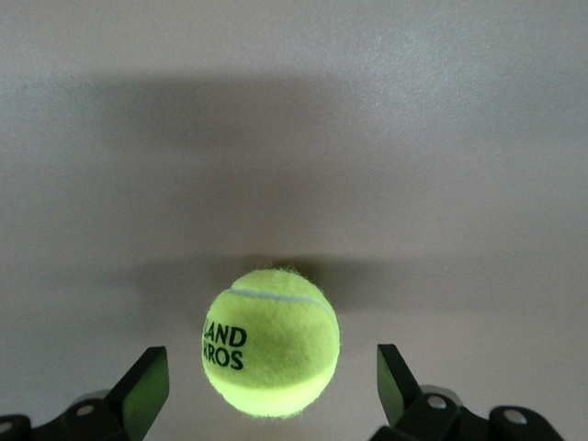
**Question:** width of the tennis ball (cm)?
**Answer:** Approx. 6.3 cm.

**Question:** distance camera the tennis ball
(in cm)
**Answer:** Approx. 15.1 cm.

